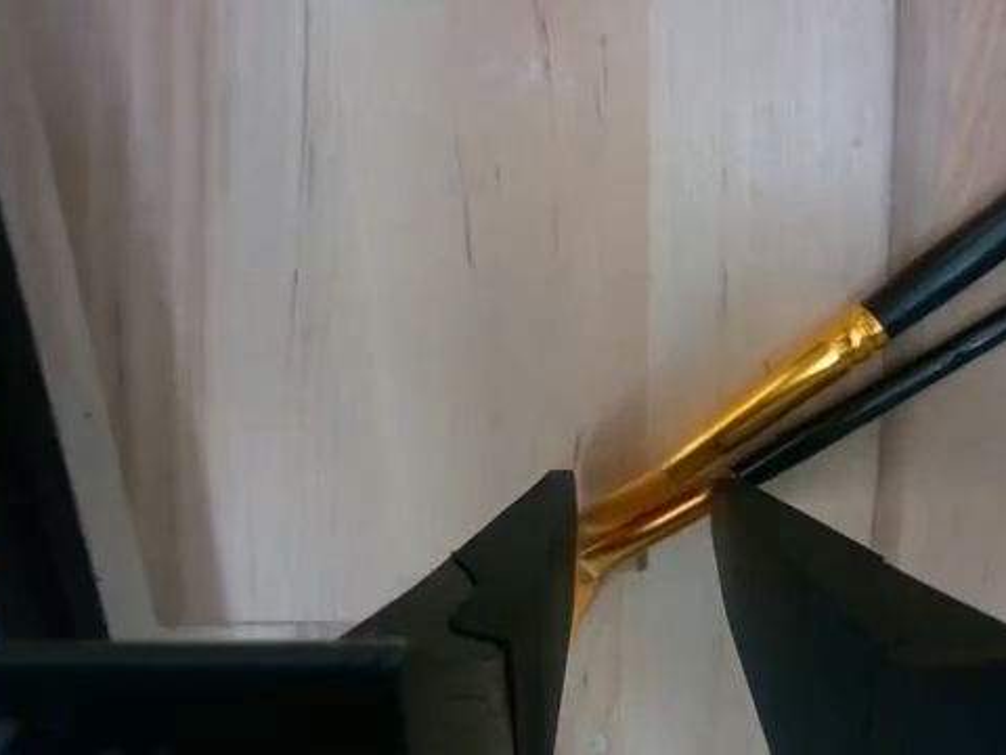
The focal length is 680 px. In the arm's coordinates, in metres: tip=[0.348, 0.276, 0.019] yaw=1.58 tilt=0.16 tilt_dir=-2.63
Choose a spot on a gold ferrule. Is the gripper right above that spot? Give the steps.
Gold ferrule: at (654, 504)
Going straight down, the gripper lands at: (647, 499)
Offset right in the image ~ 0.001 m
Offset up in the image ~ -0.001 m
Image right, in the arm's axes = (cos(yaw), sin(yaw)) = (cos(1.58), sin(1.58)) = (-0.009, 1.000)
Image up, in the arm's axes = (-sin(yaw), cos(yaw)) = (-1.000, -0.009)
Move = offset right * image right + offset up * image up = 0.001 * (-0.009, 1.000) + (-0.001) * (-1.000, -0.009) = (0.001, 0.001) m
Target = tip + move = (0.348, 0.276) + (0.001, 0.001) = (0.349, 0.277) m
Length of the move = sqrt(0.001**2 + 0.001**2) = 0.001 m
Lined up (within 0.02 m)? 0.001 < 0.02, so yes
